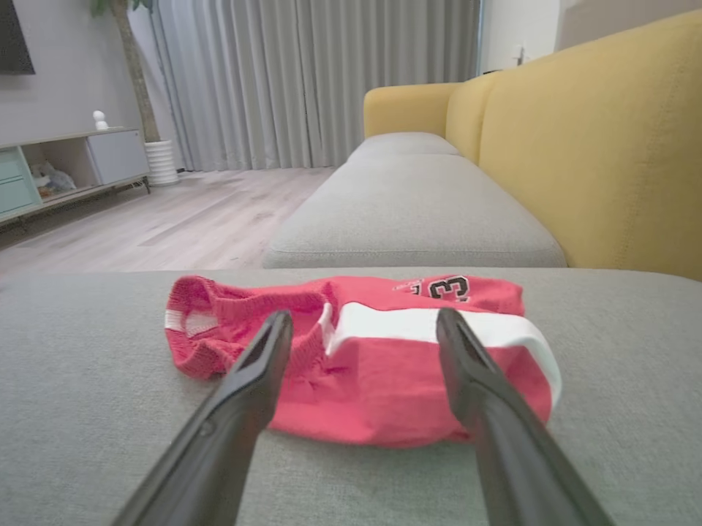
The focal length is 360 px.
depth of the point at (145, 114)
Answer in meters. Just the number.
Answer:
3.11
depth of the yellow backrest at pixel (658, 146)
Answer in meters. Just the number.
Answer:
0.48
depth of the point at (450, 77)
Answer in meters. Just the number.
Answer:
3.37
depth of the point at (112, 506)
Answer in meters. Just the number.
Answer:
0.18
